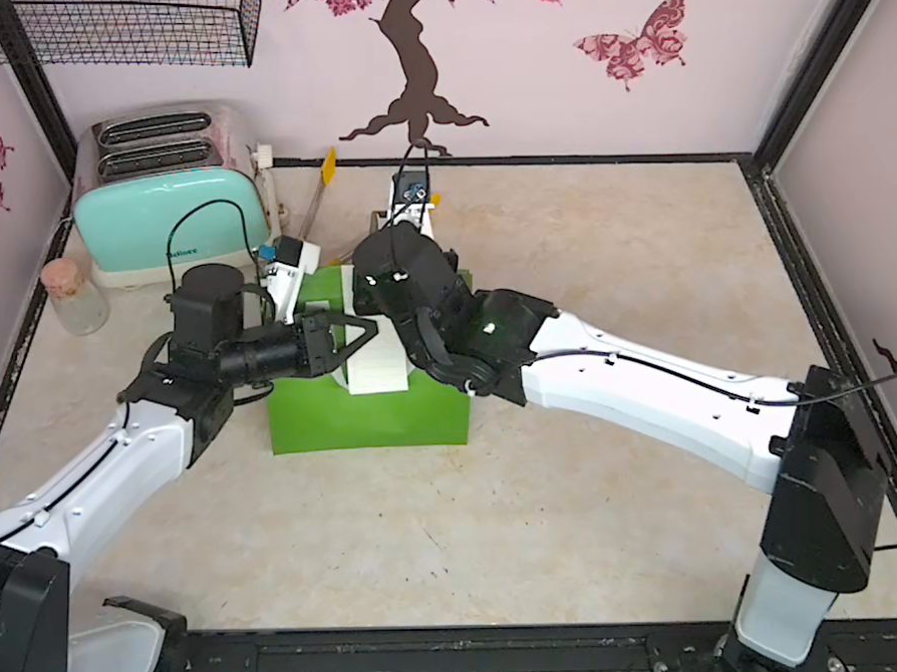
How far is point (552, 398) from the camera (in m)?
0.544
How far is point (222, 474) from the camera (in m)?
0.897
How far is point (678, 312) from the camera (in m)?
1.042
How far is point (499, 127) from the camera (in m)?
1.240
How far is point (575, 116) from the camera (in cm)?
123.7
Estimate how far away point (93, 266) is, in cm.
105.5
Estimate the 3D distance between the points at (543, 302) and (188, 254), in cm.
61.6
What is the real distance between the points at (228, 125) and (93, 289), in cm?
29.7
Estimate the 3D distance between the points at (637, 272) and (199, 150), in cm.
66.4
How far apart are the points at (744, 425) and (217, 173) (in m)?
0.723
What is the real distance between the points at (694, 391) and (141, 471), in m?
0.405
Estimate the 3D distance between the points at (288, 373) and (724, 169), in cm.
86.3
